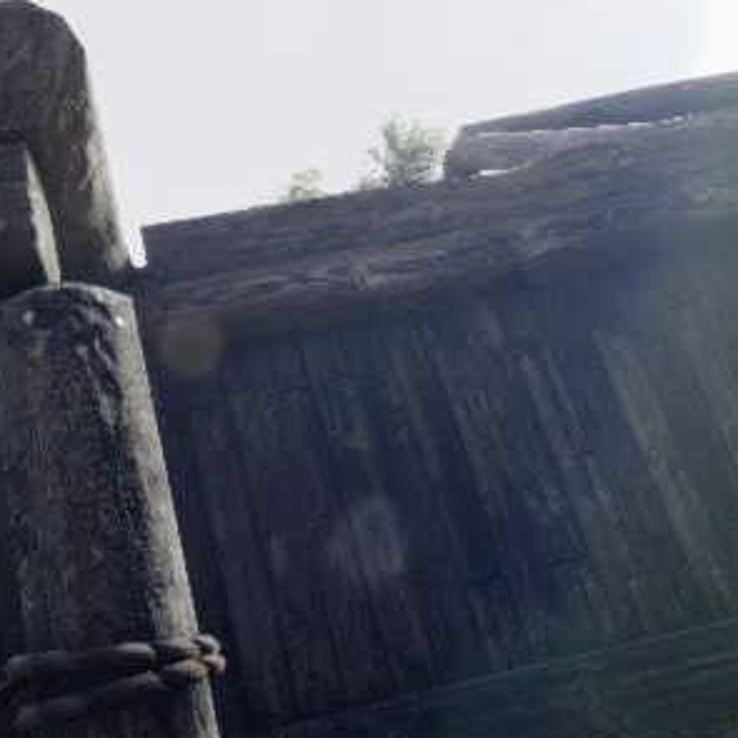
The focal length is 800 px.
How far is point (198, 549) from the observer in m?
3.96

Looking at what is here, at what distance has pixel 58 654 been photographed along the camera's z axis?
1.68 m

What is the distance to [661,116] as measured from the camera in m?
11.5

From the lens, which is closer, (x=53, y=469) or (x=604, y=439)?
(x=53, y=469)

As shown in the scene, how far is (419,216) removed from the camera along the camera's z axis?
5.00 metres

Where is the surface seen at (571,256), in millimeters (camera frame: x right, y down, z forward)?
(1149, -640, 4967)

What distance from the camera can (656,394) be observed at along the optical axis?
4.79 meters

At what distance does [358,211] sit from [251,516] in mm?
1990

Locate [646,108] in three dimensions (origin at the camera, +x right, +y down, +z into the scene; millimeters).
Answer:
(3523, -3347, 11343)

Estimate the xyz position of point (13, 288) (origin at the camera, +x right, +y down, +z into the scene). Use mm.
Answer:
(-968, -215, 2082)

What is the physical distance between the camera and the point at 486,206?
510 cm

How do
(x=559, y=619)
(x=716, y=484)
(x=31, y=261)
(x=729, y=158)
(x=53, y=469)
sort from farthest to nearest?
(x=729, y=158) > (x=716, y=484) > (x=559, y=619) > (x=31, y=261) > (x=53, y=469)

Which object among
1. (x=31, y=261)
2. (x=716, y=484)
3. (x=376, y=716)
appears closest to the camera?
(x=31, y=261)

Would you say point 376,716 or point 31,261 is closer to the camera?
point 31,261

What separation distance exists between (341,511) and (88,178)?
2.18 m

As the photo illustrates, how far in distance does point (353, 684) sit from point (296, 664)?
0.99ft

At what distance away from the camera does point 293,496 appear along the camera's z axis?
4179 millimetres

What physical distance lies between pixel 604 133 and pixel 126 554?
22.8 feet

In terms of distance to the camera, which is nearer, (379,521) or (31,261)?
(31,261)

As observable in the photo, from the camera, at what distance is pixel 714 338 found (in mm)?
4980

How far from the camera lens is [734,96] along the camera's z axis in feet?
37.8

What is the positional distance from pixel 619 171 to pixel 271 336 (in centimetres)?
243

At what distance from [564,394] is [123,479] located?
3.26m
